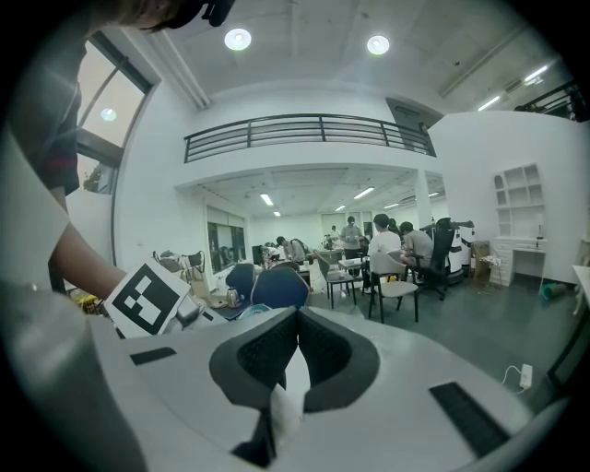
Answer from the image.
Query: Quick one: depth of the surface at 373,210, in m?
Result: I'd say 7.357 metres.
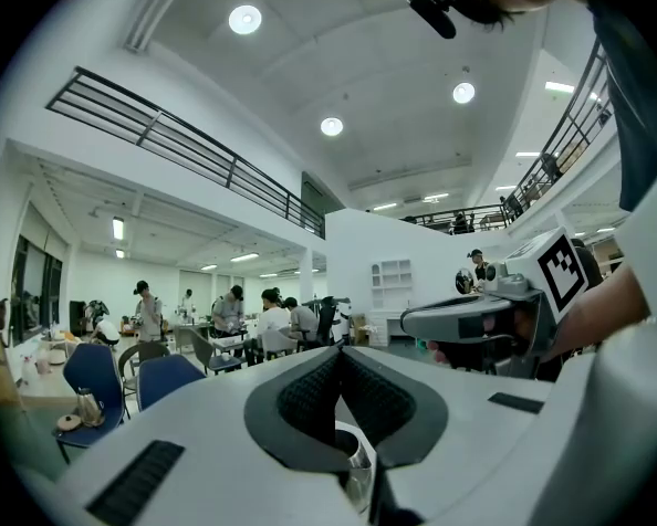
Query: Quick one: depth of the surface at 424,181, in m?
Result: I'd say 7.050 metres.
